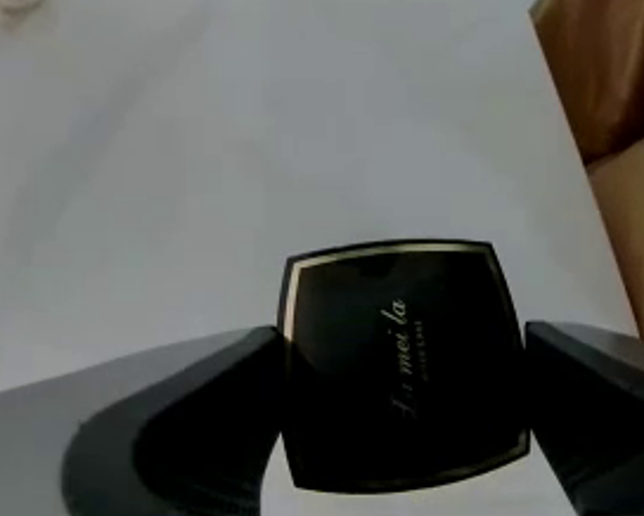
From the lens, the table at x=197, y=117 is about 6.9 inches away.
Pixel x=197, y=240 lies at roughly 6.6 inches from the camera.
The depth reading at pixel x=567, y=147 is 6.0 inches.
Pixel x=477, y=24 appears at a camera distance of 6.5 inches.
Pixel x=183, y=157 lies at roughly 6.9 inches from the camera.
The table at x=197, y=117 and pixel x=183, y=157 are 0.9 inches apart.
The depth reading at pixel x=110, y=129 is 7.1 inches.
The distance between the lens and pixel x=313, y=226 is 6.4 inches.
